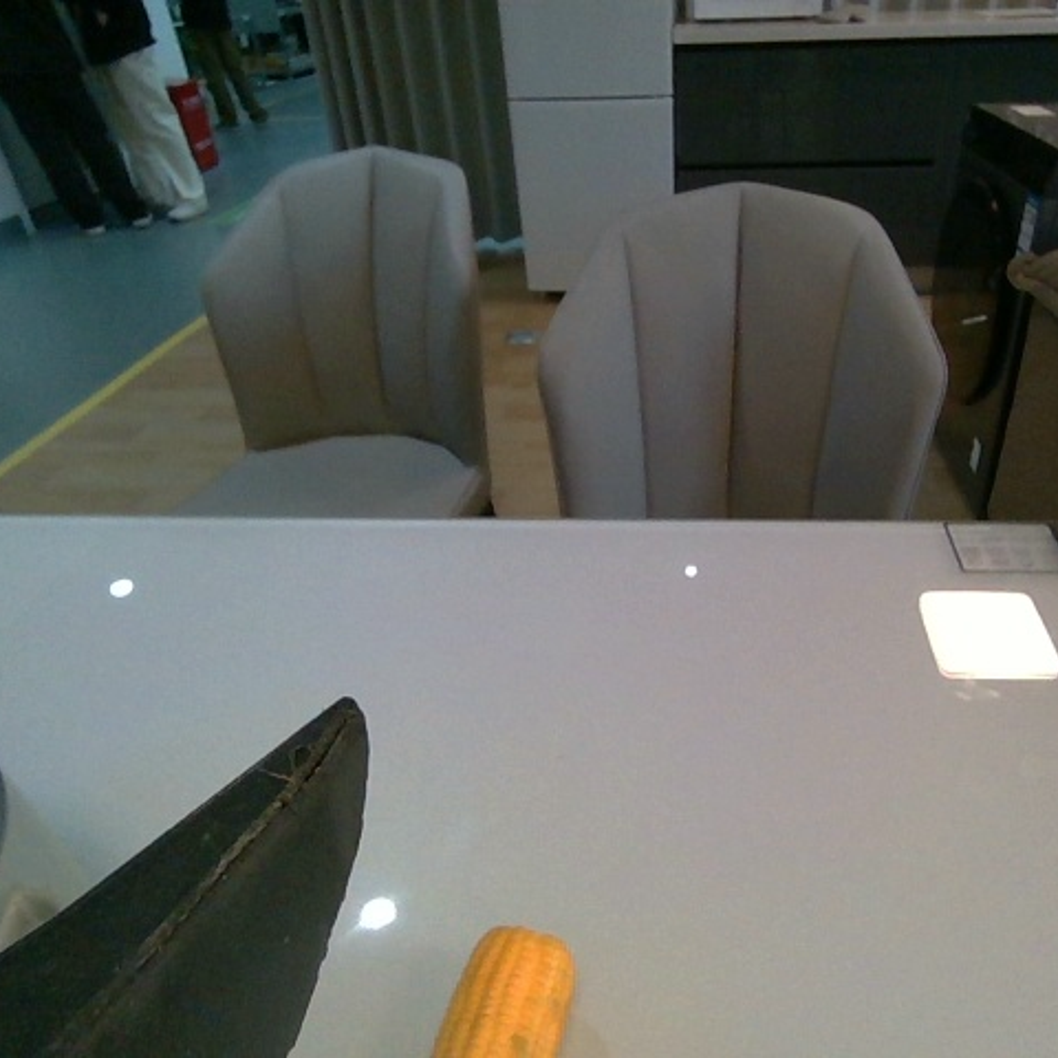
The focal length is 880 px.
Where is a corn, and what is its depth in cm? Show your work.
Position in the image: (510, 1001)
Endpoints: (456, 986), (565, 1014)
Size in pixels = √((565 - 456)² + (1014 - 986)²) = 113 px
Actual size ≈ 4.9 cm
Distance from the camera = focal length · actual size / size in pixels = 880 · 4.9 / 113 = 38.2 cm
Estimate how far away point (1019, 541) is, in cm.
78.6
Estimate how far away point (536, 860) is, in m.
0.500
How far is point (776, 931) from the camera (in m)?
0.462
